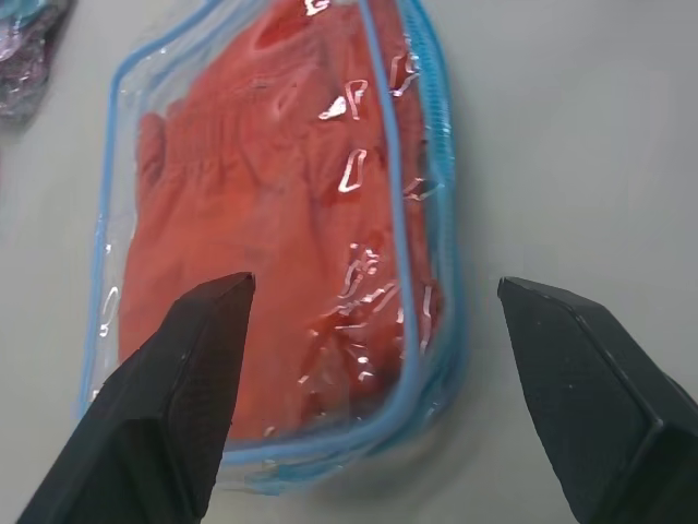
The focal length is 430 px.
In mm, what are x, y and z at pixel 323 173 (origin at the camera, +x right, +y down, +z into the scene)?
(-8, -28, 135)

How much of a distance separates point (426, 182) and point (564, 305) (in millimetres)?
56

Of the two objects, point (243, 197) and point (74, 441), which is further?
point (243, 197)

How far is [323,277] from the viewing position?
0.392 feet

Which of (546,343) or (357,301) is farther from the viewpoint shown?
(357,301)

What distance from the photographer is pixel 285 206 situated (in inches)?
5.51

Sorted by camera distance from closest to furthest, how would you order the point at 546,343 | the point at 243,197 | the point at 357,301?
1. the point at 546,343
2. the point at 357,301
3. the point at 243,197

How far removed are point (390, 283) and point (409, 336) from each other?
1.4 cm

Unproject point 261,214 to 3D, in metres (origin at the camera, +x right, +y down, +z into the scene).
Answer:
(-0.030, -0.017, 0.149)

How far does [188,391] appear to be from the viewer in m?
0.06

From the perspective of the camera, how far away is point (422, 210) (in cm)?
11.7

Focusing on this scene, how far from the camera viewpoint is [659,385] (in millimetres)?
60

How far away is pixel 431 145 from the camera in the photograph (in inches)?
4.83

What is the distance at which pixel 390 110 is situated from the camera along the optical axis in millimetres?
125

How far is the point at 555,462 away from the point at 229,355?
63mm

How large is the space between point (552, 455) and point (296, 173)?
107 millimetres

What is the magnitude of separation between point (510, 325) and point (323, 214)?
62mm

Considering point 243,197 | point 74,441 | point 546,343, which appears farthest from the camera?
point 243,197

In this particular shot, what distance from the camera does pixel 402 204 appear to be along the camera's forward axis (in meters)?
0.12

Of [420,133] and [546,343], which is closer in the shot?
[546,343]

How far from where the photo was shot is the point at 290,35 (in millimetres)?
169

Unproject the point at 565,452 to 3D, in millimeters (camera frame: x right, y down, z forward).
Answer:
(38, 33, 74)

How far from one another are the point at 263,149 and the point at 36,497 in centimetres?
12.8
